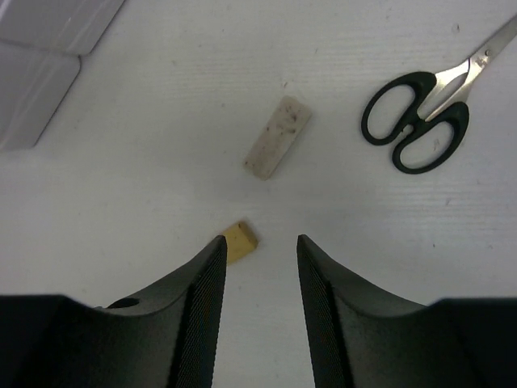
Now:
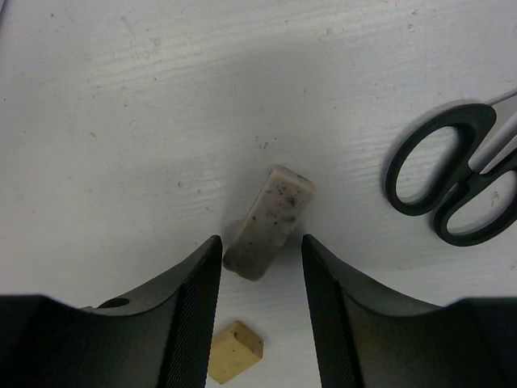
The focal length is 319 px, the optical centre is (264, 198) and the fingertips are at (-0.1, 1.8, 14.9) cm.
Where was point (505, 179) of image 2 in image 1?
[443, 129]
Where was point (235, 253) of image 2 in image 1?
[252, 154]
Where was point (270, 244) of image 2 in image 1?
[277, 150]
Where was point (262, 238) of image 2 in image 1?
[272, 144]
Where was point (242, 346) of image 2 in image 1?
[242, 234]
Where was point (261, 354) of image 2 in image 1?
[255, 246]
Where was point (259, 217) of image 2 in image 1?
[271, 128]
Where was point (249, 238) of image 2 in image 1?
[262, 143]
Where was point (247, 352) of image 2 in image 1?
[245, 241]
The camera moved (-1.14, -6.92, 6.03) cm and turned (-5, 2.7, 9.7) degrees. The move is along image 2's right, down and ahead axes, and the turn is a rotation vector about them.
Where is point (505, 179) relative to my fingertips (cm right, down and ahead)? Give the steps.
In image 1: (443, 129)
Lens distortion: small
With the camera's turn undone = (443, 129) rotated by (5, -2.7, -9.7) degrees = (412, 73)
Disparity in y = 73 - 179 = -106 px
Pixels from centre = 73 - 198 = -125 px
Depth = (focal length * move down - pixels from centre * move ahead) / disparity = (319 * (-6.92) - (-125) * 6.03) / (-106) = (-2207.48 - (-753.75)) / (-106) = -1453.73 / (-106) = 13.7 cm
Right of the camera ≈ 10.5 cm
Down from the camera ≈ -0.9 cm
Offset = (right, down, depth) - fingertips = (10.5, -0.9, 13.7) - (-0.1, 1.8, 14.9) = (10.6, -2.7, -1.2) cm
Between the fingers? no
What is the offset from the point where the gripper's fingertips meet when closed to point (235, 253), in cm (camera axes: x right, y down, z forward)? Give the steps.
In image 1: (252, 154)
Lens distortion: small
With the camera's turn undone = (252, 154) rotated by (5, -2.7, -9.7) degrees = (227, 129)
Disparity in y = 129 - 253 = -124 px
Pixels from centre = 129 - 198 = -69 px
Depth = (focal length * move down - pixels from centre * move ahead) / disparity = (319 * (-6.92) - (-69) * 6.03) / (-124) = (-2207.48 - (-416.07)) / (-124) = -1791.41 / (-124) = 14.4 cm
Right of the camera = (x - centre x) * depth / focal length = (235 - 264) * 14.4 / 319 = -1.3 cm
Down from the camera = (y - centre y) * depth / focal length = (253 - 198) * 14.4 / 319 = 2.5 cm
Offset = (right, down, depth) - fingertips = (-1.3, 2.5, 14.4) - (-0.1, 1.8, 14.9) = (-1.2, 0.7, -0.5) cm
Between the fingers? yes
